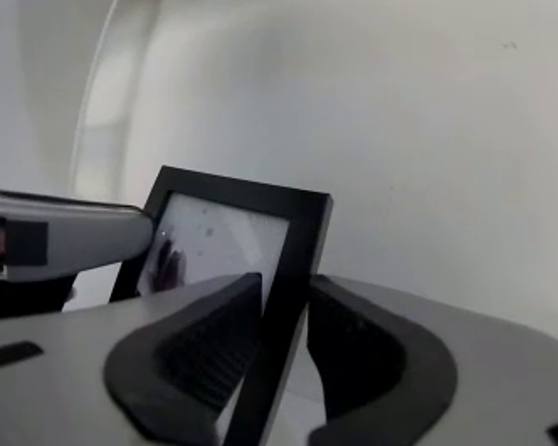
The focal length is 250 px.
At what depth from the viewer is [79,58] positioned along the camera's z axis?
0.847 ft

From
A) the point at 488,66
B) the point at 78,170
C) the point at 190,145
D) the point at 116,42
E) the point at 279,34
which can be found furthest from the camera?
the point at 78,170

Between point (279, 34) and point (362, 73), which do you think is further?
point (279, 34)

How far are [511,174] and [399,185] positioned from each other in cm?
8.4

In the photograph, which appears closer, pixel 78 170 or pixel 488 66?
pixel 488 66

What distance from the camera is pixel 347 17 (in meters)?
0.182

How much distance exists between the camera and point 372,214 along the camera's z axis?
0.194 m

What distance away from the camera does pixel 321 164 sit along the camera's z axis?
211mm

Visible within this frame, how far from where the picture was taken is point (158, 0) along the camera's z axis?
0.334m

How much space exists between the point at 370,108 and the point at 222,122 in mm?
163

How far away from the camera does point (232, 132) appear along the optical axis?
0.258 metres

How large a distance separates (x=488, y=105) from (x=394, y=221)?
11.5cm

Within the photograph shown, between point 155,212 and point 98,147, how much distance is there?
43.3cm

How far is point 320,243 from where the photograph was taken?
123mm

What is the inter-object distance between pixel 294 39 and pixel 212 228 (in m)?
0.208

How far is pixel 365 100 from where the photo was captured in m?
0.186

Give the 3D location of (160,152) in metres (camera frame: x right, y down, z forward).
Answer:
(-0.165, -0.092, 0.323)

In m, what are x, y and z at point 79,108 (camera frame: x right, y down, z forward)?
(-0.293, -0.148, 0.287)

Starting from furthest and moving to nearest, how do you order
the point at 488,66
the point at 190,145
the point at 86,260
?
the point at 190,145, the point at 488,66, the point at 86,260

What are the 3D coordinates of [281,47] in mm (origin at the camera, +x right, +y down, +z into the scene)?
(2, -179, 220)

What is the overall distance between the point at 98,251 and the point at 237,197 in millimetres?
70

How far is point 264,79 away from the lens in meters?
0.233

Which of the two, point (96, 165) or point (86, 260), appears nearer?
point (86, 260)
